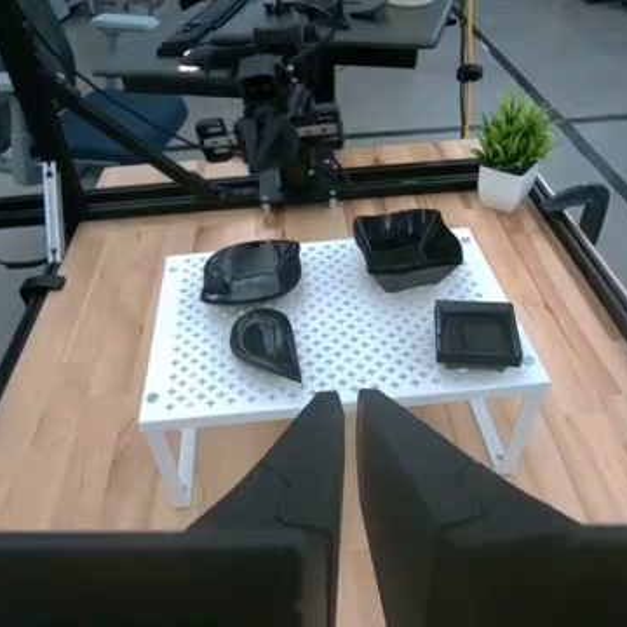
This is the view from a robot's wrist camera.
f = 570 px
the plates at column 265, row 340 depth (from camera): 45.4 cm
the plates at column 265, row 340 left/right of gripper: Left
